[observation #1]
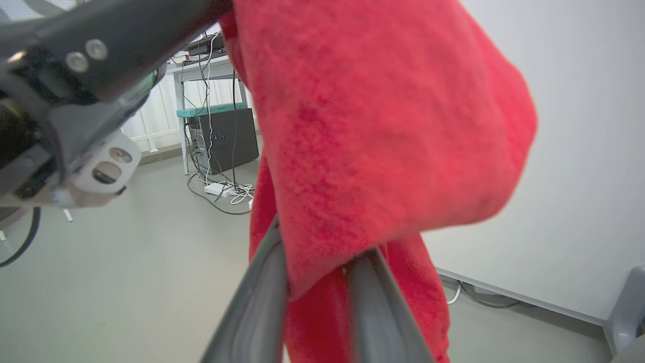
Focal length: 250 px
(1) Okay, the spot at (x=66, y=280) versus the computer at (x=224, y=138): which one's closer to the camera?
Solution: The spot at (x=66, y=280).
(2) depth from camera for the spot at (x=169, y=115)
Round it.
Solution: About 228 centimetres.
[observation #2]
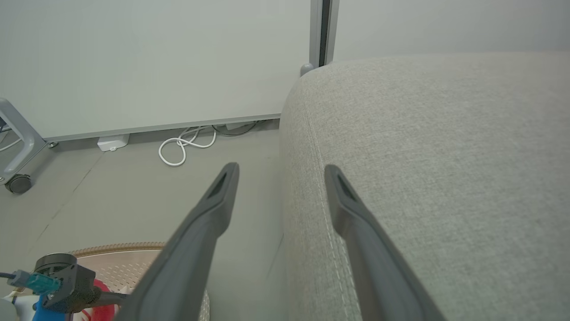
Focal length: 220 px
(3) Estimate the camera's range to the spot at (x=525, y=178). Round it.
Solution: About 14 centimetres.
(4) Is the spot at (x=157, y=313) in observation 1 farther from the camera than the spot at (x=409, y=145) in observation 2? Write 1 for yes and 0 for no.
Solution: 1
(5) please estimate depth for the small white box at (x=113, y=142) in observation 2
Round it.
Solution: About 77 centimetres.
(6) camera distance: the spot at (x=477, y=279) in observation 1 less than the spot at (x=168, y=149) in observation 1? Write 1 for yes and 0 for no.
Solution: 1
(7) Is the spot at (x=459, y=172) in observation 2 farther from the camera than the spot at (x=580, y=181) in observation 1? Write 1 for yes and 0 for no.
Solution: 0
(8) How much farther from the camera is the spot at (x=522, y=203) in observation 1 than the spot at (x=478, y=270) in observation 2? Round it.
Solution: 44 centimetres.
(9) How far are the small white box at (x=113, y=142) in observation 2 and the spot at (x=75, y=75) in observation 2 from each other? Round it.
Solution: About 25 centimetres.
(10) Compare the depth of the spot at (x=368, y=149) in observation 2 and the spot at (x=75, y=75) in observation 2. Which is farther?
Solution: The spot at (x=75, y=75) in observation 2.
